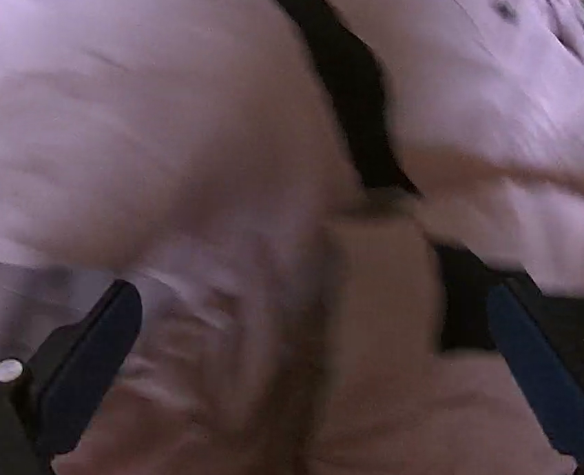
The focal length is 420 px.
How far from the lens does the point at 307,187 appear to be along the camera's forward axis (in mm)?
177

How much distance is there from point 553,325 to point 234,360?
106mm

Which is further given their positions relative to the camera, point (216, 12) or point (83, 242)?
point (216, 12)

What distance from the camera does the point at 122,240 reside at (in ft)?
0.394

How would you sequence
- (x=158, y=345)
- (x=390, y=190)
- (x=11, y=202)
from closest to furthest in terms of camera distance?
(x=11, y=202), (x=158, y=345), (x=390, y=190)

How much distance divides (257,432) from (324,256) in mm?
77

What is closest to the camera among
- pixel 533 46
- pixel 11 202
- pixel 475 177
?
pixel 11 202

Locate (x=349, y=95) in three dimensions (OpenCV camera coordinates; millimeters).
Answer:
(30, -73, 209)

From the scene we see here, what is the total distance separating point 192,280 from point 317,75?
0.113 metres

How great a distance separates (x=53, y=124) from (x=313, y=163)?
0.350 ft

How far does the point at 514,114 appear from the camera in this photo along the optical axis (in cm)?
31.7

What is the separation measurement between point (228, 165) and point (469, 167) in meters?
0.188

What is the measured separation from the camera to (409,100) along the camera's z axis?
242 millimetres

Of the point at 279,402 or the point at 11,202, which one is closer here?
the point at 11,202

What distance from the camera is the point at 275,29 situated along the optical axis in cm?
17.7

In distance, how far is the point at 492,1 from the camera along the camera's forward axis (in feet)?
1.005

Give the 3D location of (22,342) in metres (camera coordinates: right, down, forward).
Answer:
(-0.110, 0.048, 0.146)

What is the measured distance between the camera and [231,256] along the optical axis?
0.520 feet

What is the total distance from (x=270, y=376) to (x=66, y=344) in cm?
8.9

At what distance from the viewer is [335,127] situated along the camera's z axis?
0.202 meters

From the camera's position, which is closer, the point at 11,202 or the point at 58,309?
the point at 11,202

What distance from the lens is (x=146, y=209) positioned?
0.411 feet

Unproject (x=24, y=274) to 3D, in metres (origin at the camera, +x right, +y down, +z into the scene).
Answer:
(-0.106, 0.019, 0.145)
